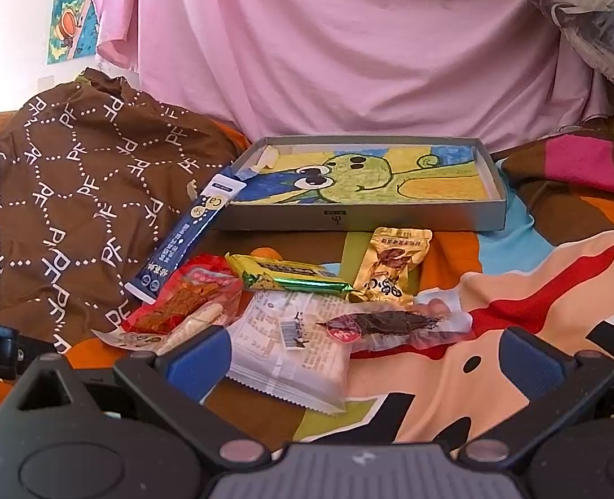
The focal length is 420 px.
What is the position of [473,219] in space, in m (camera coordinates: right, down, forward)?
(0.171, -0.030, 0.409)

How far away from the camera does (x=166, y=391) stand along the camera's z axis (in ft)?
0.253

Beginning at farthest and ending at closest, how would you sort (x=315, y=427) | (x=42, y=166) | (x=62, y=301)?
(x=42, y=166) > (x=62, y=301) > (x=315, y=427)

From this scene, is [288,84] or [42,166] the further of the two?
[288,84]

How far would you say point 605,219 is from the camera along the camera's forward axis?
32.2 cm

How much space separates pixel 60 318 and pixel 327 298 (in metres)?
0.248

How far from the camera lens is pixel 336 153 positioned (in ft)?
2.153

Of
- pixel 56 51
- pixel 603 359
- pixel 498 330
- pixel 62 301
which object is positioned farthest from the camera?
pixel 56 51

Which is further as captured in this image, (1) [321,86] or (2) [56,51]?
(2) [56,51]

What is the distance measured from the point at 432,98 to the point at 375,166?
161 millimetres

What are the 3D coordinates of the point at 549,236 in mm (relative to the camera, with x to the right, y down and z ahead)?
(242, -11, 369)

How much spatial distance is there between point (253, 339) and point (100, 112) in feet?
1.401

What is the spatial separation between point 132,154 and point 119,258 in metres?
0.203

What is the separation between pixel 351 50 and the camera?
0.633 metres

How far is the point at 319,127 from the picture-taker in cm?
67.6

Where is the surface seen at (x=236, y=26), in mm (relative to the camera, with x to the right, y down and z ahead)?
(-135, -387, 658)

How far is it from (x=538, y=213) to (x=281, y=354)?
0.326 m

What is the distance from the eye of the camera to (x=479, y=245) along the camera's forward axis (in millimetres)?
393

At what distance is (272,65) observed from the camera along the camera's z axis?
2.176 feet

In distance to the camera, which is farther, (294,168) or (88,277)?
(294,168)

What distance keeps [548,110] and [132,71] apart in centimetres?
81.3

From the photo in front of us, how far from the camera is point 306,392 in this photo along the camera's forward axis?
26.3cm

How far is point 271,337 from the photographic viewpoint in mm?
287
